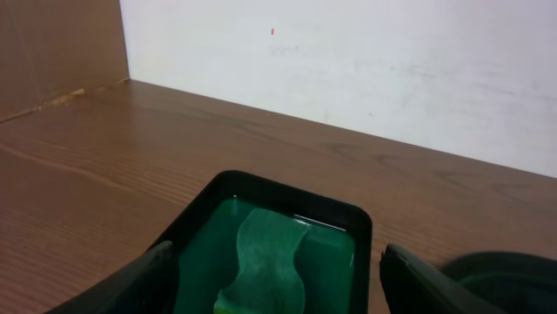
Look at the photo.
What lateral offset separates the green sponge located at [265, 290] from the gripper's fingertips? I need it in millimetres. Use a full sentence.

I need to move sideways to line up with the green sponge located at [265, 290], and the move is 12 mm left.

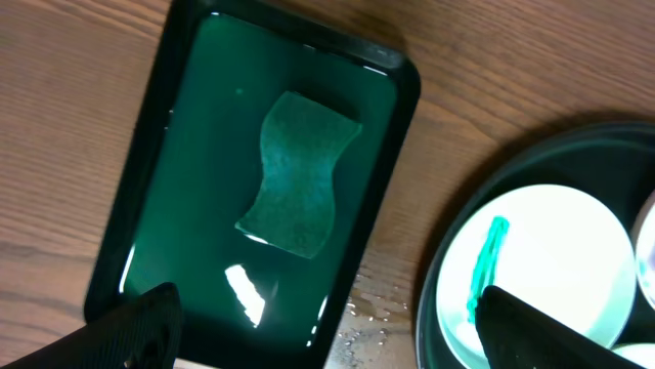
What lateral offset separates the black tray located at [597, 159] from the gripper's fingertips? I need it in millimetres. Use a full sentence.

I need to move sideways to line up with the black tray located at [597, 159], and the move is 246 mm right.

